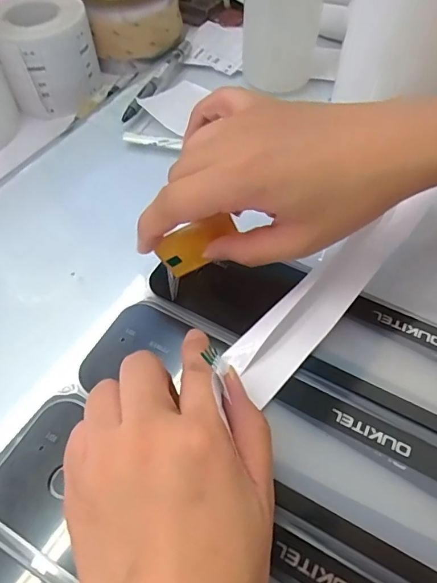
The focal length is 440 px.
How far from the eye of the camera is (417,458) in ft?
0.736

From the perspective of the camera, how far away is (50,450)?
0.750 feet

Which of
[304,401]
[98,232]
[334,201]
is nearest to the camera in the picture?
[334,201]

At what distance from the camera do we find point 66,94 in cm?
41.9

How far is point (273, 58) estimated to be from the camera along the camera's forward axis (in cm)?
39.6

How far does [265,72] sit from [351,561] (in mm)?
390

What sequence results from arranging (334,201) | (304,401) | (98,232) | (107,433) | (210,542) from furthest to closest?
(98,232) > (304,401) > (334,201) > (107,433) > (210,542)

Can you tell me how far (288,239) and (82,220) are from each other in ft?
0.769

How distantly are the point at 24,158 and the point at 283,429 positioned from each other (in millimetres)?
318

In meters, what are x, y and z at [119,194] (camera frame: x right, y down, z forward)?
(-0.089, -0.087, 0.395)

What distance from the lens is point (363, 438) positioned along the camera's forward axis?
23.1 cm

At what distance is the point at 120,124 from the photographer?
0.399m

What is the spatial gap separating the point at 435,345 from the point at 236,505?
0.161 meters

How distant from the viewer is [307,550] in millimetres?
203

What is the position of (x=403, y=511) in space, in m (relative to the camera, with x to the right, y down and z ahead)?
(0.090, 0.108, 0.215)

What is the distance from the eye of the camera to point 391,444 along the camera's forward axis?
22.8 centimetres

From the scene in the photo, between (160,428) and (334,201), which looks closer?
(160,428)

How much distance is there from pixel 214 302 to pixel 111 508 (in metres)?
0.156

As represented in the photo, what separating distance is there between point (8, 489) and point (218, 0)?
55.3 centimetres

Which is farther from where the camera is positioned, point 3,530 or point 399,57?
point 399,57

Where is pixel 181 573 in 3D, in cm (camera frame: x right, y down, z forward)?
(-1.3, 10.0, 15.7)

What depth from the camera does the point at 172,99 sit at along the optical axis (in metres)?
0.419

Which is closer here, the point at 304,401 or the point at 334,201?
the point at 334,201
